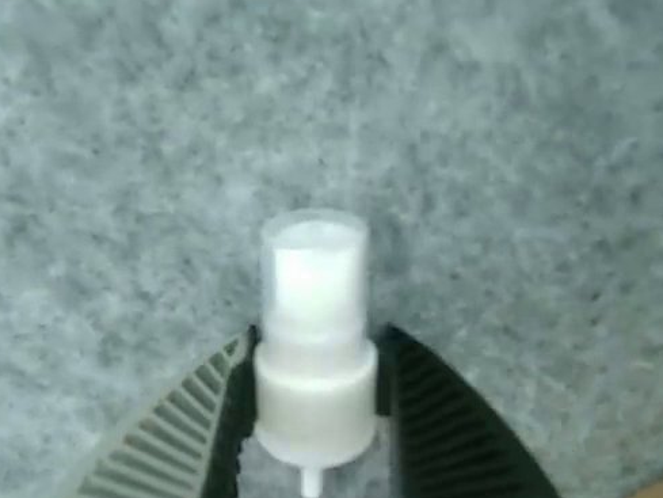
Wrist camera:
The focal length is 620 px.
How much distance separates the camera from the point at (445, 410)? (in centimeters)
10.4
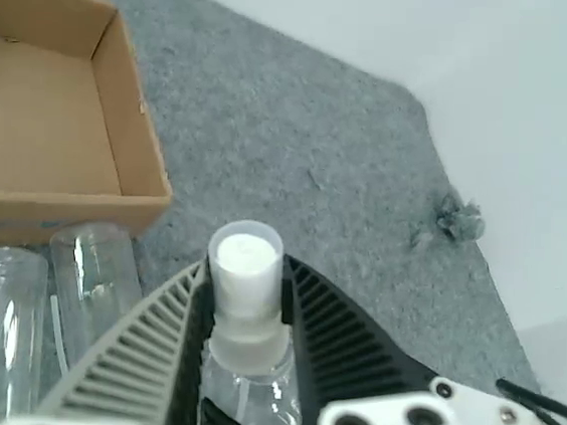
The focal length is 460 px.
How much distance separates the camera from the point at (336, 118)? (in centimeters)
66.4
